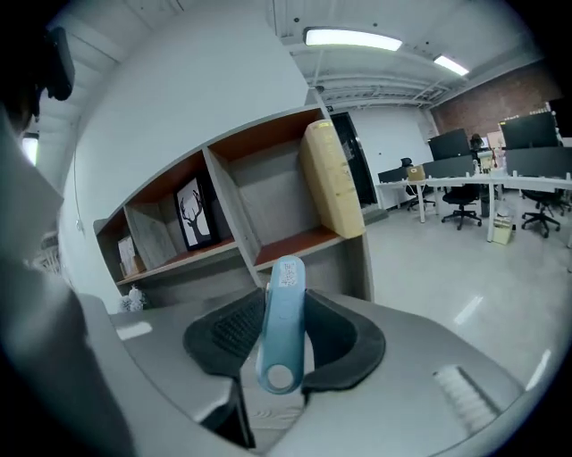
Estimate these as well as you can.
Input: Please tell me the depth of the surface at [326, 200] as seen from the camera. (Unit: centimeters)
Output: 28.5 centimeters.
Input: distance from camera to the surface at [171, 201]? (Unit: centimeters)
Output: 36.8 centimeters.
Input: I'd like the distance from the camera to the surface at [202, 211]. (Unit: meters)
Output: 0.319 meters.
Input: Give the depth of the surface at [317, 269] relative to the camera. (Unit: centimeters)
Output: 42.0 centimeters.
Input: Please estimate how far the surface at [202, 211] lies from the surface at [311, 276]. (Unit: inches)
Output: 15.0 inches.
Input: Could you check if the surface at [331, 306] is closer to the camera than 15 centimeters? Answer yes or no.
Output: Yes.
